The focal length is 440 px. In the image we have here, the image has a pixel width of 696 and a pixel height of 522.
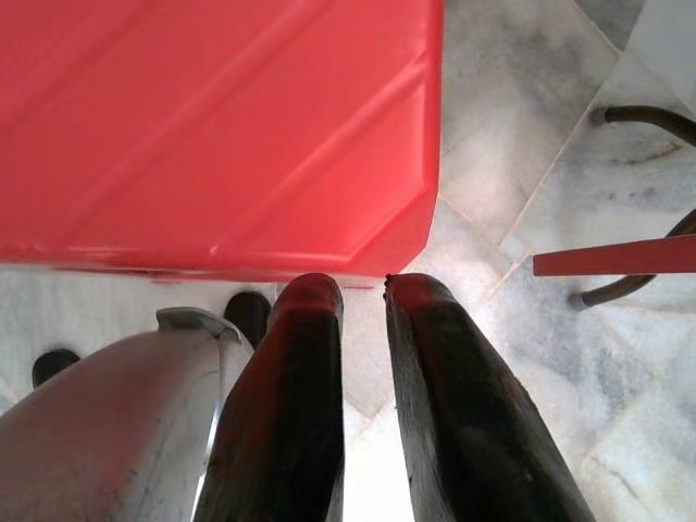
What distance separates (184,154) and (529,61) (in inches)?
24.17

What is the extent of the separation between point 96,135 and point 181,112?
34mm

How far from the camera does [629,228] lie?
64.1 cm

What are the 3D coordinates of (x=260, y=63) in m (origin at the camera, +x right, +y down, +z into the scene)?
(-0.032, -0.073, 0.165)

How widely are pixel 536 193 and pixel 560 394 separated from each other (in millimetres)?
301

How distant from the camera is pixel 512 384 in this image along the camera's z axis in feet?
0.207

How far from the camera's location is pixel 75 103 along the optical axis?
0.540 ft

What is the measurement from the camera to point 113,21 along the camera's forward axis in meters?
0.163

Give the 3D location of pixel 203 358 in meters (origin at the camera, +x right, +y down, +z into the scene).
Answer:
(-0.073, 0.053, 0.223)

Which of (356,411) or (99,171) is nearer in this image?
(99,171)

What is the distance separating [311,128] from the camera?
166mm

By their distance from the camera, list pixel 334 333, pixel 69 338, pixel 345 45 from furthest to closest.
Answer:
1. pixel 69 338
2. pixel 345 45
3. pixel 334 333

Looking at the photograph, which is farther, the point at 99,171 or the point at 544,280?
the point at 544,280

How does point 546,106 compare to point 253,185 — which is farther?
point 546,106

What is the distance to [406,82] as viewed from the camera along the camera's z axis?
16.6 centimetres

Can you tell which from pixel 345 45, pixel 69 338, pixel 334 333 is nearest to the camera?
pixel 334 333

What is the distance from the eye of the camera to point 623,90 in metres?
0.634

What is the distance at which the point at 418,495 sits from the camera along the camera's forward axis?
0.067 metres

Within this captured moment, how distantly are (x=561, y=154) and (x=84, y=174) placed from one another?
2.091ft

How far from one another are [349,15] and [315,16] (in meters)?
0.013

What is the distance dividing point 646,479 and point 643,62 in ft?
2.040

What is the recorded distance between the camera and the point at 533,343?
639 mm

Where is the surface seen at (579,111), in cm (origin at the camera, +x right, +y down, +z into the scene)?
(34.3, -21.2, 63.2)
